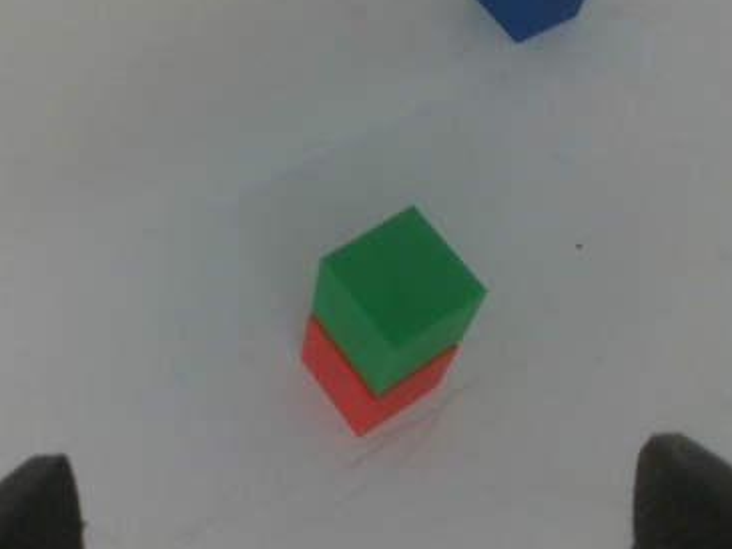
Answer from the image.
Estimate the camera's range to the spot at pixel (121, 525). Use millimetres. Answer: The spot at pixel (121, 525) is at a depth of 397 mm.
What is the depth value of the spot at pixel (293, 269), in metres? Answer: From the viewpoint of this photo, the spot at pixel (293, 269) is 0.472 m away.
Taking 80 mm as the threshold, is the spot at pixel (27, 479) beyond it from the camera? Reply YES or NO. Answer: YES
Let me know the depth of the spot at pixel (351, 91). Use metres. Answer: Along the camera's viewing axis, the spot at pixel (351, 91) is 0.539 m out.
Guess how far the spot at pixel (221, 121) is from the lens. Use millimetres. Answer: The spot at pixel (221, 121) sits 516 mm from the camera.
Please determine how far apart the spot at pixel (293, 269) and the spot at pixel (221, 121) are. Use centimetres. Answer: The vector from the spot at pixel (293, 269) to the spot at pixel (221, 121) has a length of 10.5 cm.
